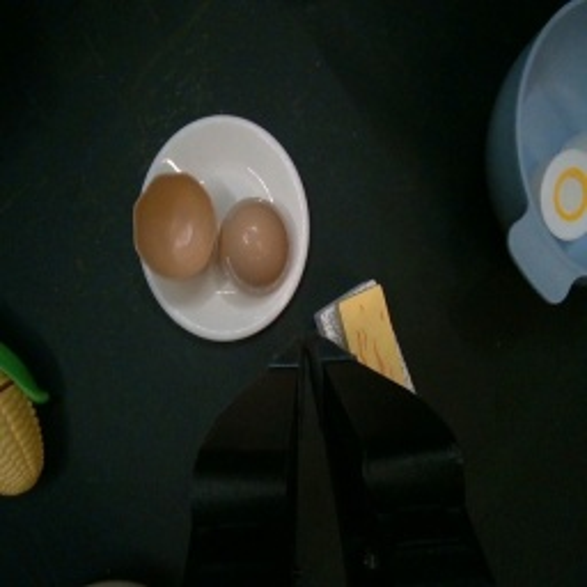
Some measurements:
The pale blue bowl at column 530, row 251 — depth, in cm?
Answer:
The camera is 15.9 cm from the pale blue bowl at column 530, row 251.
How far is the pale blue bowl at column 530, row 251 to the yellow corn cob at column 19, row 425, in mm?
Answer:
It comes to 244 mm.
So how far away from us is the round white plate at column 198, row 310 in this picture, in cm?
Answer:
The camera is 19.3 cm from the round white plate at column 198, row 310.
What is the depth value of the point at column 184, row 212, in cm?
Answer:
Its depth is about 17.0 cm.
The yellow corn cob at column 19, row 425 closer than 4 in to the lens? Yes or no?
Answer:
No
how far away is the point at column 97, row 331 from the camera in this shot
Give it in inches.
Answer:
About 7.6 in.
